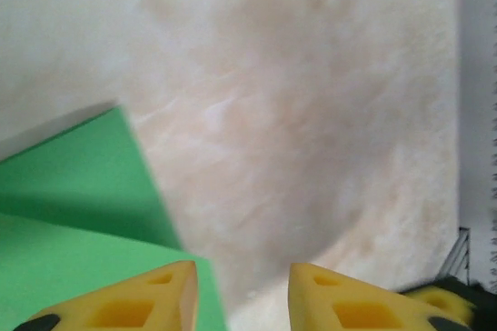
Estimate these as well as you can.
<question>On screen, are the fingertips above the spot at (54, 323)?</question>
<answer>Yes.</answer>
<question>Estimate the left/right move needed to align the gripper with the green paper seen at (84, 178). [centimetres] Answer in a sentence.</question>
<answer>Relative to the jaws, the side-to-side position of the green paper seen at (84, 178) is 5.9 centimetres to the left.</answer>
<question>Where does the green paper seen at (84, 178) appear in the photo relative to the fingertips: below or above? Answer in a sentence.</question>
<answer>In the photo, the green paper seen at (84, 178) is above the fingertips.</answer>
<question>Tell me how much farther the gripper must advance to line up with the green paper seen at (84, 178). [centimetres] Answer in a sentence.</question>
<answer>The approach-axis offset between the TCP and the green paper seen at (84, 178) is 4.4 centimetres.</answer>
